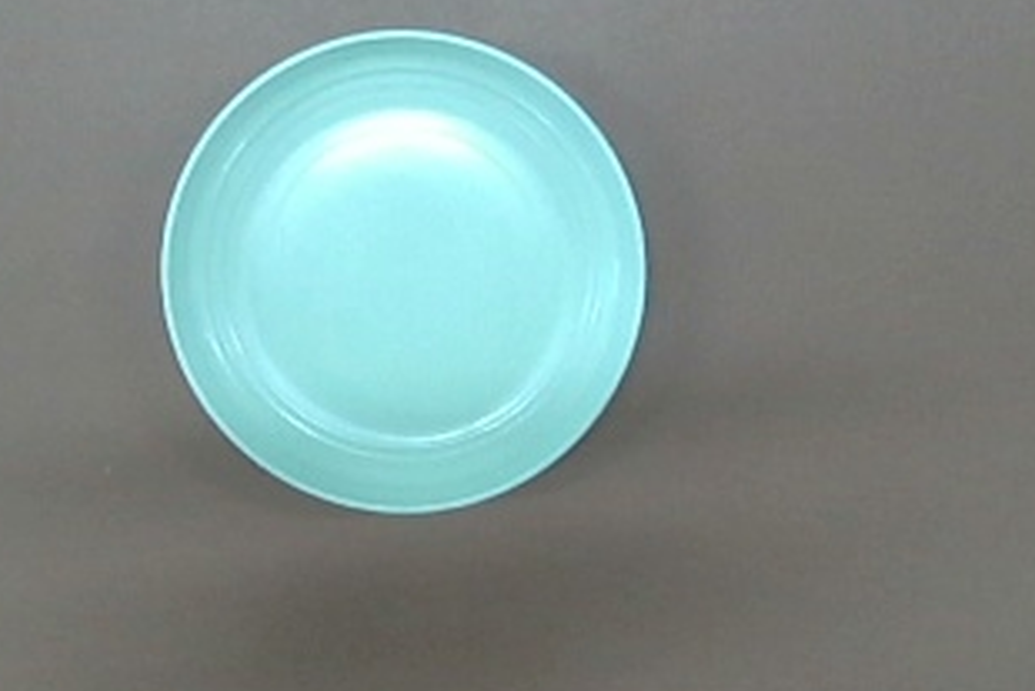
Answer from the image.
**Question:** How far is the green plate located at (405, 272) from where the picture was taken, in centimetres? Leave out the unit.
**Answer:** 54.9

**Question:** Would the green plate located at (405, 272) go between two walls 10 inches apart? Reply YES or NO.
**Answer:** YES

